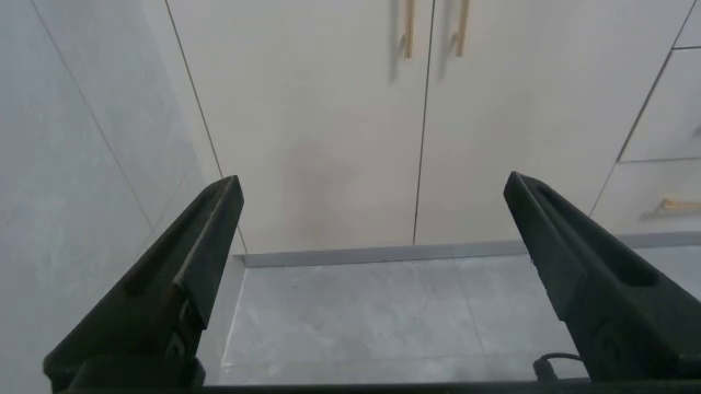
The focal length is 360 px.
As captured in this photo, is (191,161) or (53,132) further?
(191,161)

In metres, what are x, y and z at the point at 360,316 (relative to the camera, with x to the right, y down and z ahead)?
(0.028, 0.271, 0.832)

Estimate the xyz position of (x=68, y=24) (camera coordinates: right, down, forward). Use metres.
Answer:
(-0.321, -0.201, 0.407)

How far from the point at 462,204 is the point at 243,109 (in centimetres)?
48.6

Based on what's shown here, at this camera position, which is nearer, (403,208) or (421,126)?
(421,126)

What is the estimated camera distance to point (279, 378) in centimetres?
73.4

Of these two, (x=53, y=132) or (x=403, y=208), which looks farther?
(x=403, y=208)

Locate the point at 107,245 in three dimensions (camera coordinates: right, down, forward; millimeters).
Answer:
(-306, 58, 451)

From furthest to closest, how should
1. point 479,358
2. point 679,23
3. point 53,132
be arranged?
point 479,358 → point 679,23 → point 53,132

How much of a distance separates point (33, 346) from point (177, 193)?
303 millimetres

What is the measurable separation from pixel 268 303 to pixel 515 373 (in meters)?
0.562

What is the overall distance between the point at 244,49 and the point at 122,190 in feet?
0.921

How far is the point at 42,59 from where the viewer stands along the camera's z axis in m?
0.375

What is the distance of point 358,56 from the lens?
57.7 centimetres

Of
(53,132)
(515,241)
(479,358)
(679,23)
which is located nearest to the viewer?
(53,132)

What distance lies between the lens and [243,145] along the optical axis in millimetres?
671

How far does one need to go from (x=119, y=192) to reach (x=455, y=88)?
54.0 cm

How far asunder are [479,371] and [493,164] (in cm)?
42.3

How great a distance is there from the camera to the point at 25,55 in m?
0.359

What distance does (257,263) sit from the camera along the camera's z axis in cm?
92.8

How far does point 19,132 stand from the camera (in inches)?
13.68

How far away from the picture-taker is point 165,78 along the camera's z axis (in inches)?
22.85

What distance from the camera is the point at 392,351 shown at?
76.9cm
